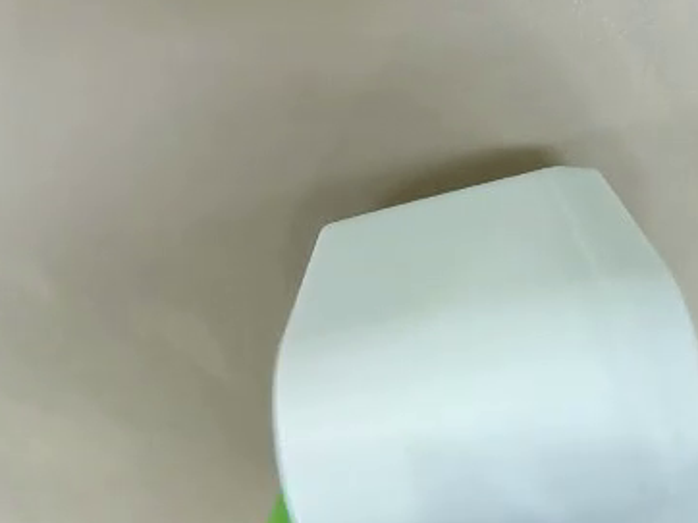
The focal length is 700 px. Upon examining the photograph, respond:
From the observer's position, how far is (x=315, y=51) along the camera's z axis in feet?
0.402

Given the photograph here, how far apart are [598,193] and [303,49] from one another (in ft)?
0.191

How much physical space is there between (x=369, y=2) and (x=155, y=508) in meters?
0.134

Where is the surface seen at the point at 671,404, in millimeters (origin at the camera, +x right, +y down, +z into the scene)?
(36, 16, 72)

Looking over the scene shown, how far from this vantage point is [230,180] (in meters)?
0.134

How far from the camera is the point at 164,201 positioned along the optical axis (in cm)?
13.6

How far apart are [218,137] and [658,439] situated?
9.4 cm

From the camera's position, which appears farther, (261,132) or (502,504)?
(261,132)

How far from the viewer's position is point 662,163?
0.127 m

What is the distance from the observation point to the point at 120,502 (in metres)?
0.173

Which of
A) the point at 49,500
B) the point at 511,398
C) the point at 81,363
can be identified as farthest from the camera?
the point at 49,500

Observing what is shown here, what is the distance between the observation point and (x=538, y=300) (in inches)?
3.10

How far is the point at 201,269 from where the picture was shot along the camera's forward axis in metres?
0.142

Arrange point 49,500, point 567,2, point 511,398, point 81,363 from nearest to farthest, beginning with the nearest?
point 511,398
point 567,2
point 81,363
point 49,500

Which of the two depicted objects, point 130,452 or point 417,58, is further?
point 130,452

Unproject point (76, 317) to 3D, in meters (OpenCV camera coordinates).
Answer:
(-0.062, 0.012, 0.149)

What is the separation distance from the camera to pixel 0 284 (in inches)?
5.77

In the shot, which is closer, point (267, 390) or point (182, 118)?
point (182, 118)

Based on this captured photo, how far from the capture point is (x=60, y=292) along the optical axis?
147mm

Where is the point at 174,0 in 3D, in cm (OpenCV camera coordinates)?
(-3.3, -4.7, 12.0)

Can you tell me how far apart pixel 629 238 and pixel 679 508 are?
0.118ft

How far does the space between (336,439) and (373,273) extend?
0.084 ft
